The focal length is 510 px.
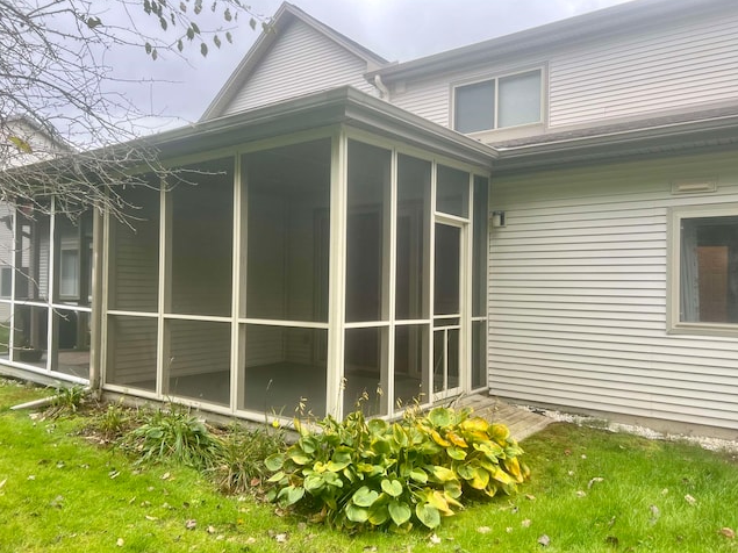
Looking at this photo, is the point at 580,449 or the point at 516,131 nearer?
the point at 580,449

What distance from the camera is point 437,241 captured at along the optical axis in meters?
5.68

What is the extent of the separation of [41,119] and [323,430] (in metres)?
3.07

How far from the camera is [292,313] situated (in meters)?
8.36

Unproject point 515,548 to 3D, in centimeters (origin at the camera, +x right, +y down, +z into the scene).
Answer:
(88, 163, 308)

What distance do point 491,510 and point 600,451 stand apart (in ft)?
5.74

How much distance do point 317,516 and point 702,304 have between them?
14.5 ft

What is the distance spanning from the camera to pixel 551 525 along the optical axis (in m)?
3.31

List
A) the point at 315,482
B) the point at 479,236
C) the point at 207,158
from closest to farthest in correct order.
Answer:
the point at 315,482, the point at 207,158, the point at 479,236

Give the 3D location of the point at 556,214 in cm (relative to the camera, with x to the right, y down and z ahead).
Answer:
(225, -75, 617)

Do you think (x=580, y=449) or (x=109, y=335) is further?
(x=109, y=335)

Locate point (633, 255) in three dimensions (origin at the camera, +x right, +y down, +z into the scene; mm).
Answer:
(2940, -239, 5702)

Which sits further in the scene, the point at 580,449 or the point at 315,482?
the point at 580,449

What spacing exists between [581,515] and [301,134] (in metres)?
3.72

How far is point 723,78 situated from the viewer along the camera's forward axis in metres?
6.34

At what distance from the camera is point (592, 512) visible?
347cm

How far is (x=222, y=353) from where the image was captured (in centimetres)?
780

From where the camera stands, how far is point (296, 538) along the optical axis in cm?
328

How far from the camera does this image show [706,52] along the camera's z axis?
6463mm

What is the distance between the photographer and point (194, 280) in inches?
284

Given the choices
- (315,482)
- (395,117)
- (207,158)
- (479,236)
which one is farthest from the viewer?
(479,236)

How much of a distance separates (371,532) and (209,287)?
4952 mm

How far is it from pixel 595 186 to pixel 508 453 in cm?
343
